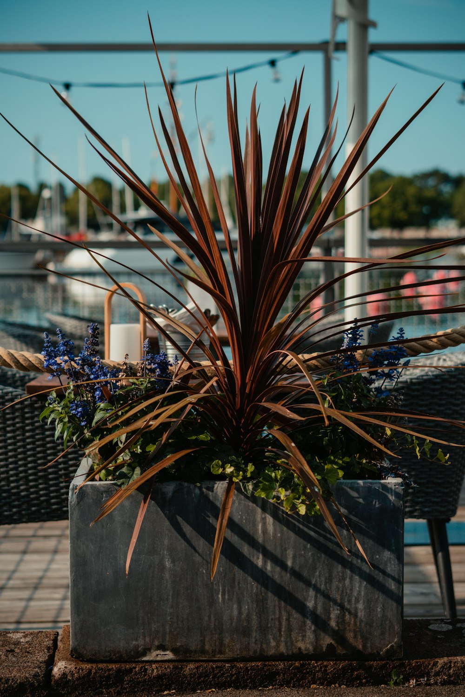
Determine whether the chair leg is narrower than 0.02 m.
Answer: no
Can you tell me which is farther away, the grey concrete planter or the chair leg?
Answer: the chair leg
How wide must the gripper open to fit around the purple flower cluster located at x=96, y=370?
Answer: 0.26 m
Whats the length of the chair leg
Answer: 0.26 m
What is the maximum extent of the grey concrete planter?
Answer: 0.63 m
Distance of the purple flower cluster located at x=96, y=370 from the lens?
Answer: 2.08 m
